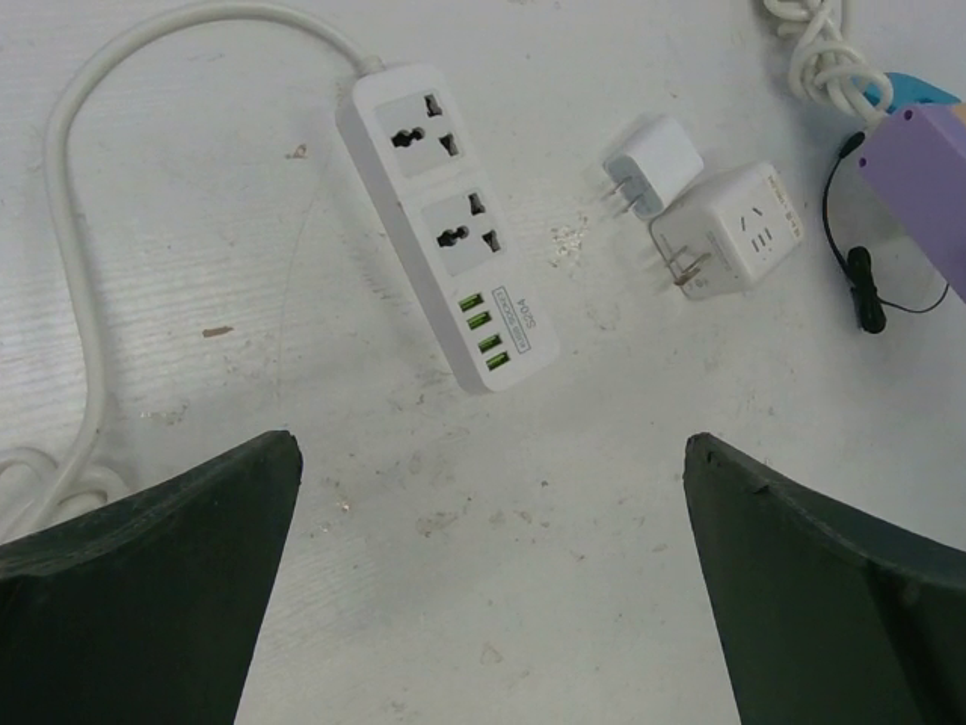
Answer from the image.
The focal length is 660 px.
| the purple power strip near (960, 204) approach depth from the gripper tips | 8.7 inches |
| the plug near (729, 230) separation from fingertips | 10.1 inches |
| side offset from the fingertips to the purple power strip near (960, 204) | Right: 9.9 inches |
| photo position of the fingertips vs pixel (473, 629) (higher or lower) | Higher |
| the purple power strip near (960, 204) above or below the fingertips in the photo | Above |
